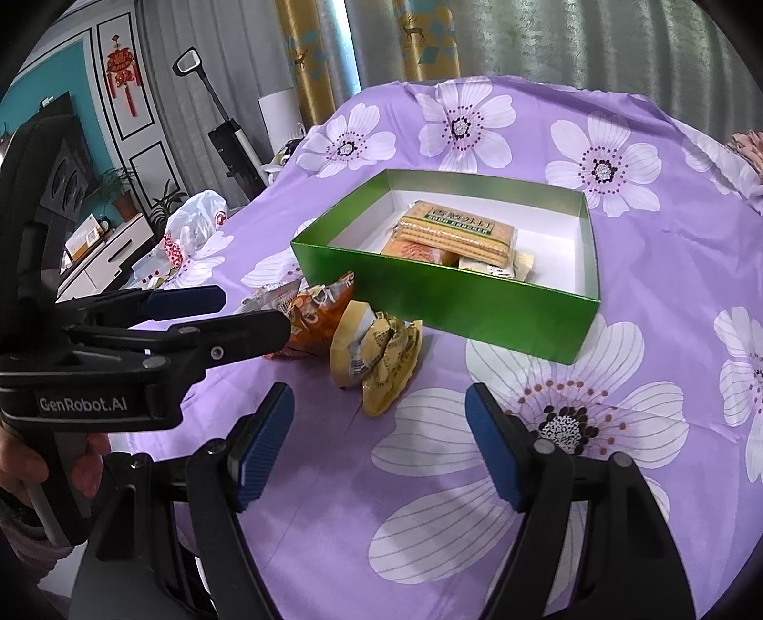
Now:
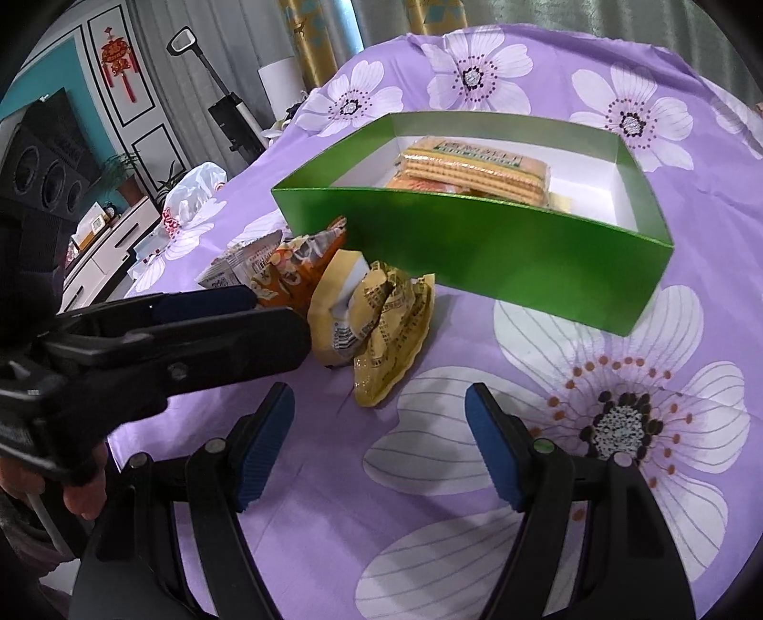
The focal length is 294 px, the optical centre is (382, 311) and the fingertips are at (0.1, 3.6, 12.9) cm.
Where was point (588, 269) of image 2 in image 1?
[536, 318]
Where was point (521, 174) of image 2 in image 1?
[491, 241]
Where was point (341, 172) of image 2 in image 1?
[345, 224]
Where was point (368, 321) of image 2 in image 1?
[376, 355]
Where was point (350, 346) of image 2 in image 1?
[362, 373]
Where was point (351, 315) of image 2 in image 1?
[362, 351]
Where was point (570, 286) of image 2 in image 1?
[525, 329]
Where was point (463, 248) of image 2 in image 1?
[444, 300]
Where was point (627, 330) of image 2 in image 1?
[570, 360]
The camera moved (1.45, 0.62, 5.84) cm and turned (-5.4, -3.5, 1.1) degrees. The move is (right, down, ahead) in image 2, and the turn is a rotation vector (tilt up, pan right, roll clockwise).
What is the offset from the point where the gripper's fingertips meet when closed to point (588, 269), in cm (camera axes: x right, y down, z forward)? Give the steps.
Same point in image 1: (536, 318)
Lens distortion: too large to triangulate
Depth by eye ≈ 12.0 cm
Right of the camera ≈ 10.4 cm
Down from the camera ≈ -2.1 cm
From the fingertips = (right, down, depth) - fingertips = (10.4, -2.1, 12.0) - (0.1, 3.6, 12.9) = (10.3, -5.7, -0.9) cm
Between the fingers? no
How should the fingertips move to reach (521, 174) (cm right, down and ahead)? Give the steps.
Same point in image 1: (491, 241)
Lens distortion: too large to triangulate
Depth by eye ≈ 15.6 cm
Right of the camera ≈ 8.8 cm
Down from the camera ≈ -8.7 cm
From the fingertips = (right, down, depth) - fingertips = (8.8, -8.7, 15.6) - (0.1, 3.6, 12.9) = (8.7, -12.3, 2.7) cm
Between the fingers? no
